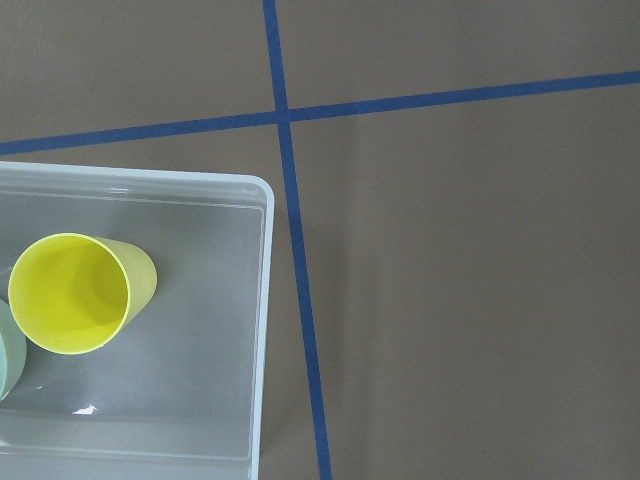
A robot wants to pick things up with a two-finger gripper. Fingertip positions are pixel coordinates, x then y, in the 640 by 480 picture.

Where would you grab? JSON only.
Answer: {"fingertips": [[70, 225], [109, 351]]}

